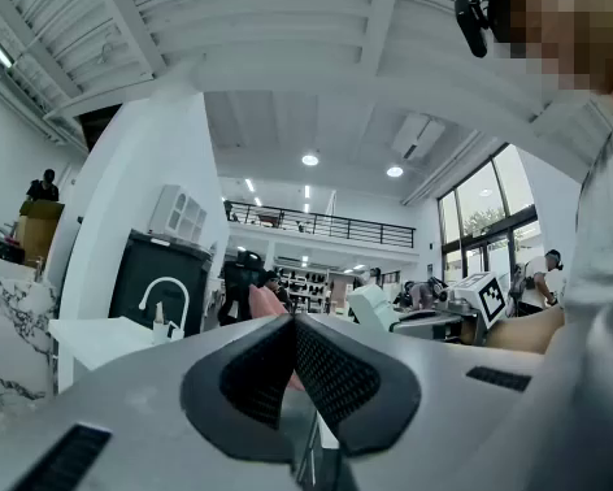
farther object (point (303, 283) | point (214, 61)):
point (303, 283)
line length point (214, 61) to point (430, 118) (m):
5.4
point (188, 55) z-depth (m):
1.1
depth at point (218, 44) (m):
1.0
